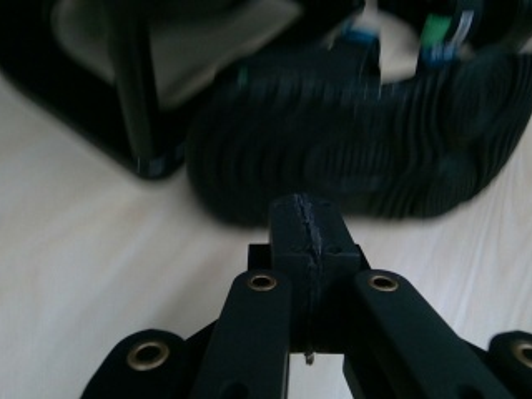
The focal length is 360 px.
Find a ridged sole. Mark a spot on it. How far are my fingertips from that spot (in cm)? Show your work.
Where the fingertips would meet: at (298, 223), depth ≈ 11.4 cm
Ridged sole: at (396, 148), depth ≈ 17.4 cm
Ahead = object depth - fingertip depth = 17.4 - 11.4 = 6.0 cm
Right of the fingertips ≈ 5.3 cm
Down from the fingertips ≈ -3.2 cm
Straight-line distance = √(ahead² + right² + down²) = √(6.0² + 5.3² + (-3.2)²) = 8.6 cm
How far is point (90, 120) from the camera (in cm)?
20.0
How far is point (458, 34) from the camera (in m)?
0.28
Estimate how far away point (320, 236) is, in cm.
8.5
